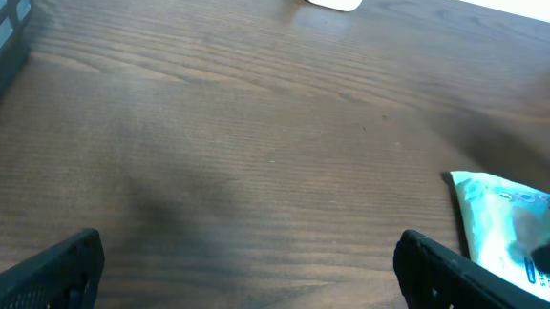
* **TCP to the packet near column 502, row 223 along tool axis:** 12 cm.
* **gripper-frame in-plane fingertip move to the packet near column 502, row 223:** 21 cm to the right, then 10 cm down.
